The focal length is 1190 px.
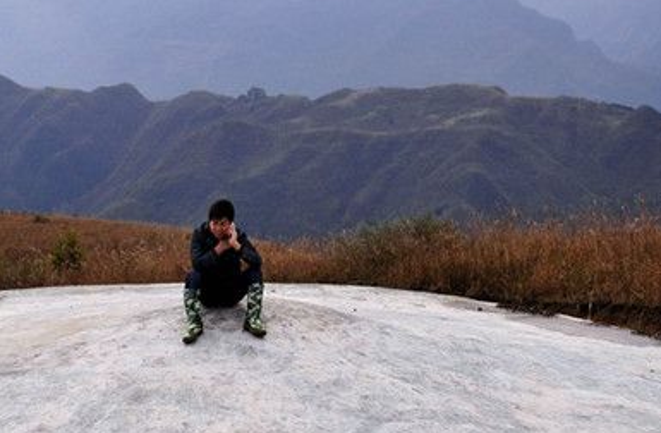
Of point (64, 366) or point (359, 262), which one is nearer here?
point (64, 366)

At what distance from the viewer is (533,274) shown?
42.1 feet

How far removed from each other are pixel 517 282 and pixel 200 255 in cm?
586

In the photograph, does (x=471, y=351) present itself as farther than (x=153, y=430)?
Yes

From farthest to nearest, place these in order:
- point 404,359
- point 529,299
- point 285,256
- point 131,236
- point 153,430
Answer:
1. point 131,236
2. point 285,256
3. point 529,299
4. point 404,359
5. point 153,430

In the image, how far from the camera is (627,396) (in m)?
8.09

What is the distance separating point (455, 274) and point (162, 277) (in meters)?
3.42

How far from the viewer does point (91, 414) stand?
6.70 meters

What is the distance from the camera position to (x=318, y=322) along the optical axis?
7875 mm

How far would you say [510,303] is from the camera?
12.0m

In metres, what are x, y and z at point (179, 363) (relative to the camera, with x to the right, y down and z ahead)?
(-0.92, 0.89, 7.14)

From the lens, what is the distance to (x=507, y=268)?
13.0 m

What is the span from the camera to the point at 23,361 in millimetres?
7559

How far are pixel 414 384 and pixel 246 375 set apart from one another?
1.08 meters

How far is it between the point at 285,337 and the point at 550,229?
7.66 meters

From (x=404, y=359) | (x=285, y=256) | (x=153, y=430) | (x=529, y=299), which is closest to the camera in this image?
(x=153, y=430)

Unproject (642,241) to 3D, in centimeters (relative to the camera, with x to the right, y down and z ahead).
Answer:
(361, 29, 1411)

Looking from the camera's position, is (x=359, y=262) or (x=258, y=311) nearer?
(x=258, y=311)

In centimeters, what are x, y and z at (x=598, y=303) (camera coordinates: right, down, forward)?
(274, 89, 1246)

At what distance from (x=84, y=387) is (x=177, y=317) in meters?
0.97

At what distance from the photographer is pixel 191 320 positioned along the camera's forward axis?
7465mm

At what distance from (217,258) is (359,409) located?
1351mm

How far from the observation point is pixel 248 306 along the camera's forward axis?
25.1ft
